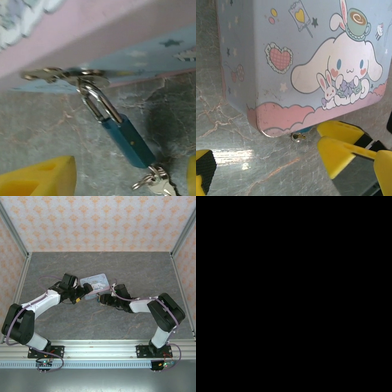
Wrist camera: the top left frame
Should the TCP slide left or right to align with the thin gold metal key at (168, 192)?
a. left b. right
b
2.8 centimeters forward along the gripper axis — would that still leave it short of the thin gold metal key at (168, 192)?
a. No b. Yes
a
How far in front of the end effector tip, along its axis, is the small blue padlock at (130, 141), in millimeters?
13 millimeters.
